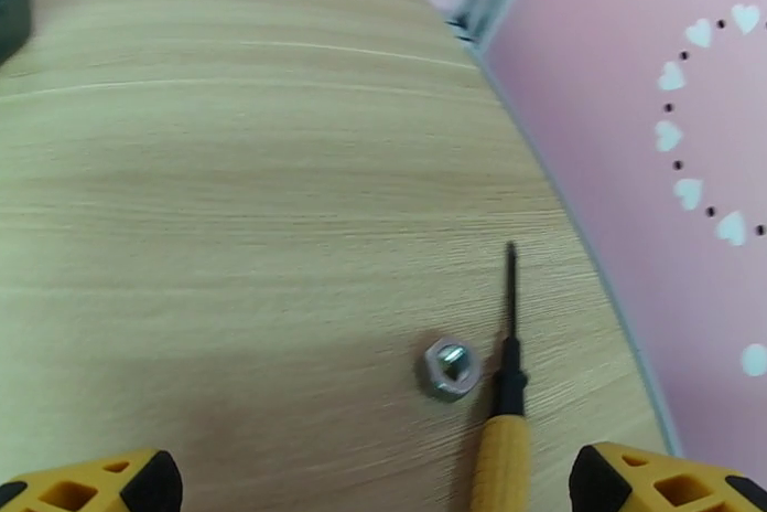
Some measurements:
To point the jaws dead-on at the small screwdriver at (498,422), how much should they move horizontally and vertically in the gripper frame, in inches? 1.9 in right and 2.0 in down.
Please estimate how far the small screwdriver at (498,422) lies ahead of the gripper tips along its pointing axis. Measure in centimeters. 6.0 cm.
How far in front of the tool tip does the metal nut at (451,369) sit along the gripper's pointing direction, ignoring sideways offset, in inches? 3.3 in.
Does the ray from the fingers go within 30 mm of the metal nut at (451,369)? No.
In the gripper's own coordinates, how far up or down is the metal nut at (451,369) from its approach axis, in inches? 1.7 in down.
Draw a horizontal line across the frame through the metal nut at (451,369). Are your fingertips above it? No.
